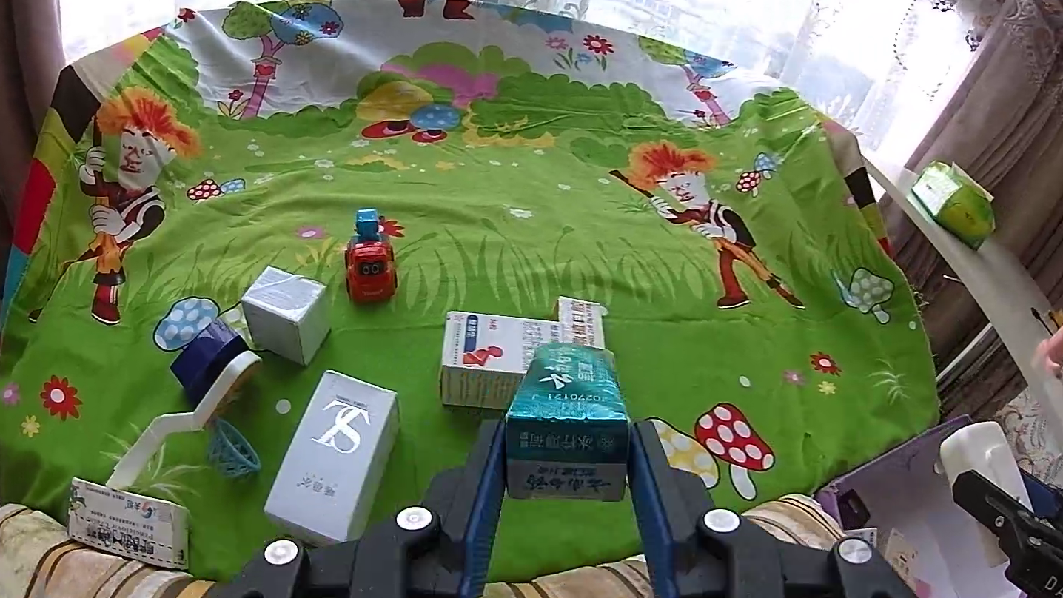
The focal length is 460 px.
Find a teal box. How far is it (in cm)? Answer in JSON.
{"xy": [569, 428], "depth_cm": 10.9}
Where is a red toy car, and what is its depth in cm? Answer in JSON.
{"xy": [369, 265], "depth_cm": 27.6}
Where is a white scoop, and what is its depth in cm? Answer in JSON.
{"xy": [180, 424], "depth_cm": 16.7}
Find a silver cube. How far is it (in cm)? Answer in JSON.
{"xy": [288, 313], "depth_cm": 22.0}
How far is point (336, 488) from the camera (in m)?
0.17
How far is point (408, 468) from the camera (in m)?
0.22
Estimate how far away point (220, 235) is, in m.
0.29
